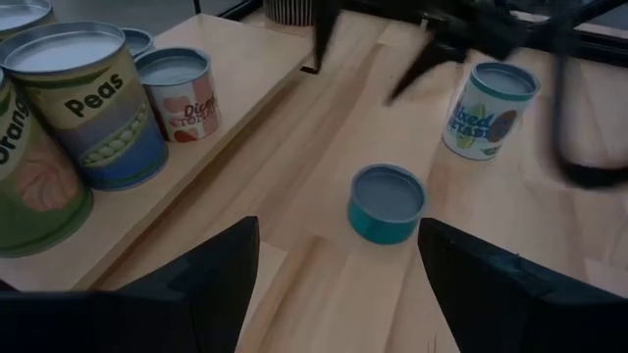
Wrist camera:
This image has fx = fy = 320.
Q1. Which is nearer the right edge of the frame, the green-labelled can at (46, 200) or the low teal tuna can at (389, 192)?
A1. the low teal tuna can

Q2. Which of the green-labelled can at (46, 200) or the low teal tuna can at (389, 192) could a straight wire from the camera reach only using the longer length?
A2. the low teal tuna can

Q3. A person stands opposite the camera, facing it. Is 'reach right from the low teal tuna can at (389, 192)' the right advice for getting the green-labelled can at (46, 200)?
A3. yes

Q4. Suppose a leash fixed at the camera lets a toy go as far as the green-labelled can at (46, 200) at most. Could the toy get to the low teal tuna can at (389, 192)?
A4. no

